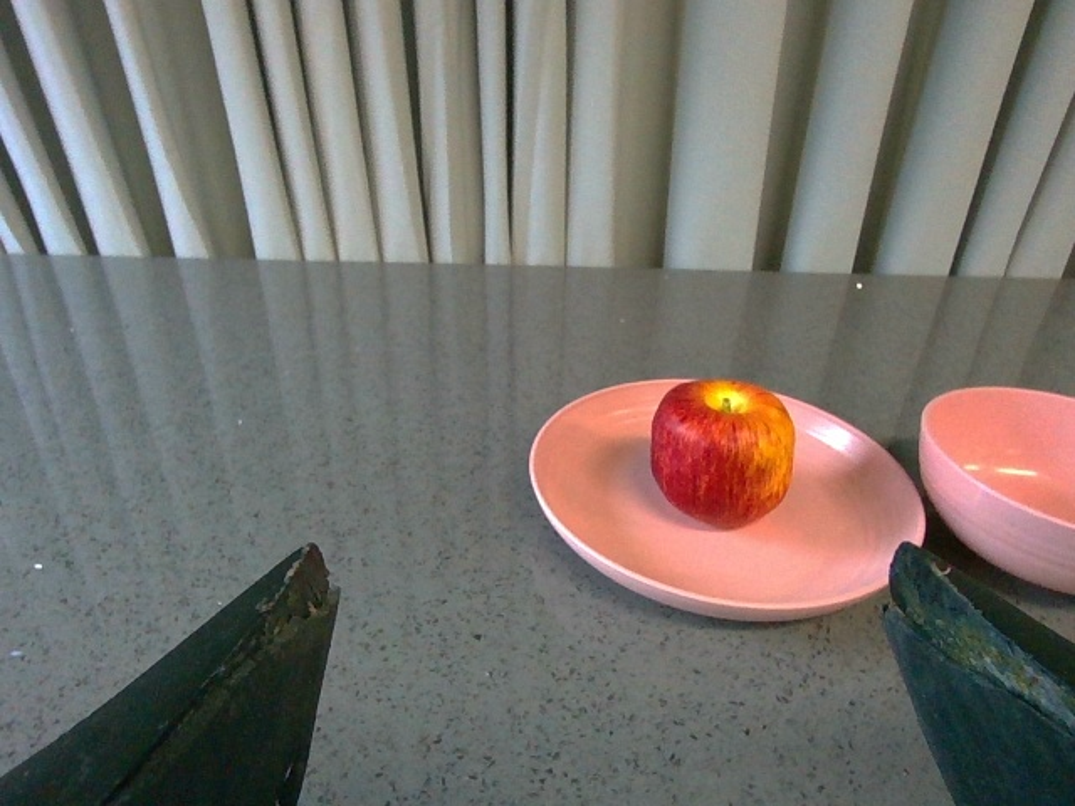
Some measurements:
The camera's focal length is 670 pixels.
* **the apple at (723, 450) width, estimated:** 67 millimetres.
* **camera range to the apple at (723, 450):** 304 millimetres.
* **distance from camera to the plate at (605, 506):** 350 millimetres.
